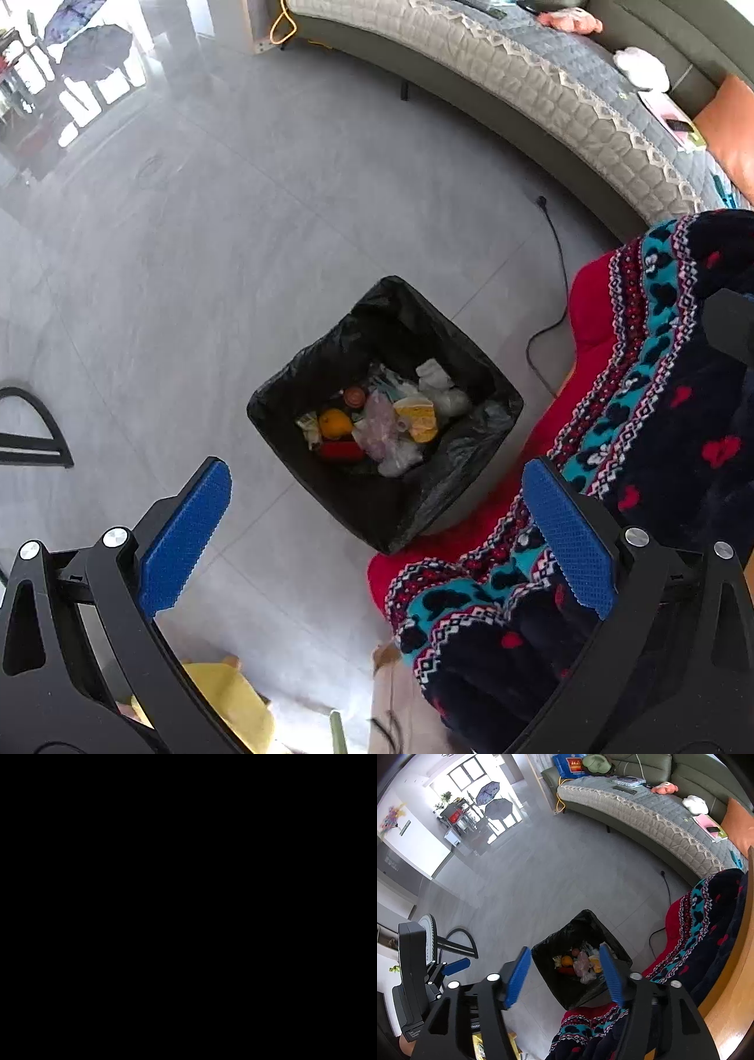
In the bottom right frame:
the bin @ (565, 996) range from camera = 0.576 m
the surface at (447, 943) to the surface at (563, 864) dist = 1.036 m
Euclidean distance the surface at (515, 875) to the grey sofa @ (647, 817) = 1.091 m
